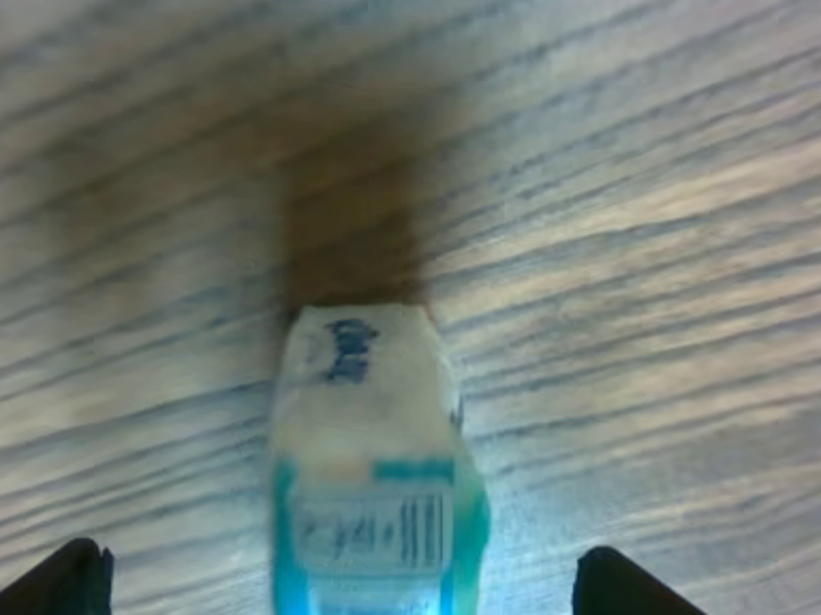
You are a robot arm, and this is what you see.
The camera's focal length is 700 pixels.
Measure how far the teal packet sits above or below the gripper's centerline in the wrist view.
=> 1.9 centimeters up.
lateral offset of the teal packet from the gripper fingers?
=> 0.2 centimeters right.
